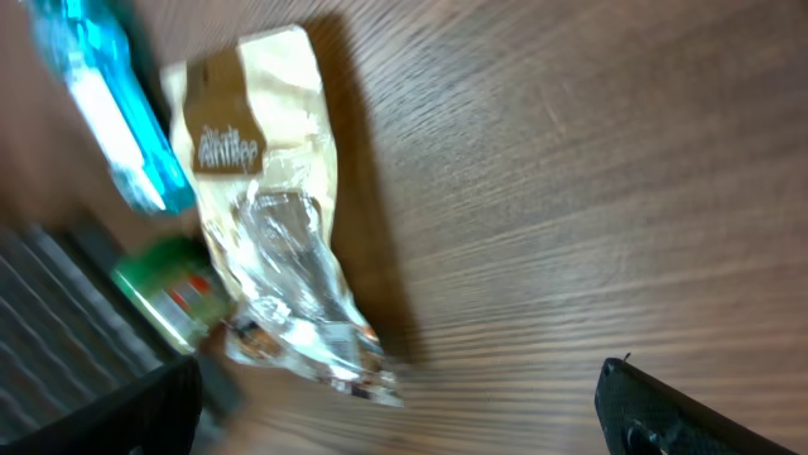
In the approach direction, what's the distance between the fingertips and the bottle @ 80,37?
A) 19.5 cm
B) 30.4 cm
A
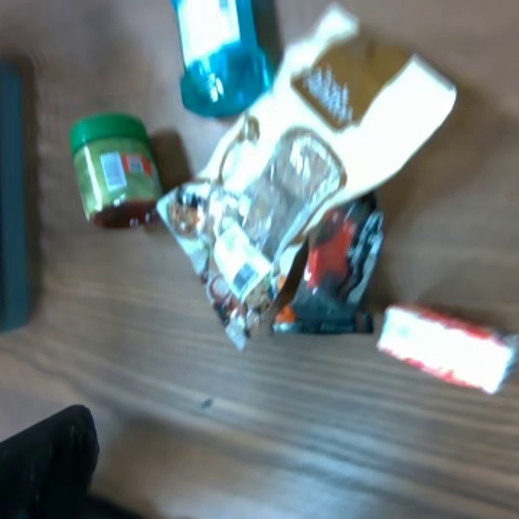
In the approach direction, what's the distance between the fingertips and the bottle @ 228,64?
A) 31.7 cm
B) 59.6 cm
A
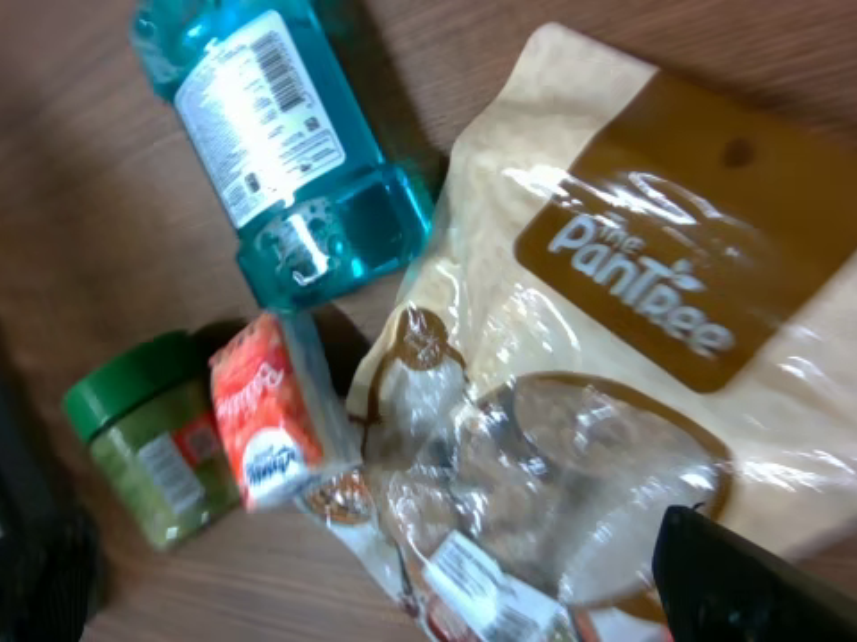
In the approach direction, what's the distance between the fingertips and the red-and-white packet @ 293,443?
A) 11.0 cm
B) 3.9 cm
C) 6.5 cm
A
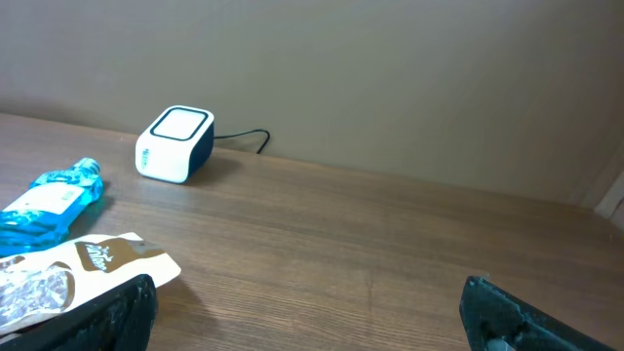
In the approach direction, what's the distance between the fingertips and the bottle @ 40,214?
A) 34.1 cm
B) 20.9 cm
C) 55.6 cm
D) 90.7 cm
B
